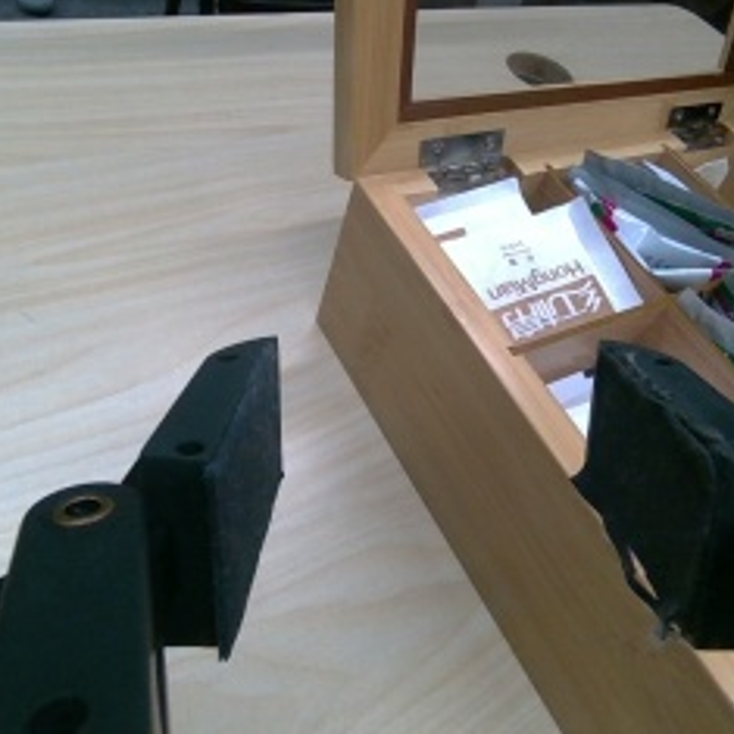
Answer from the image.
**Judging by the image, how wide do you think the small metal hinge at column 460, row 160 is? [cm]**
Around 2 cm across.

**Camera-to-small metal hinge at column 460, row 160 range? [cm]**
The small metal hinge at column 460, row 160 sits about 25 cm away.

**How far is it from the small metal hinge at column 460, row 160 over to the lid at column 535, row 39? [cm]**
Best guess: 32 cm.

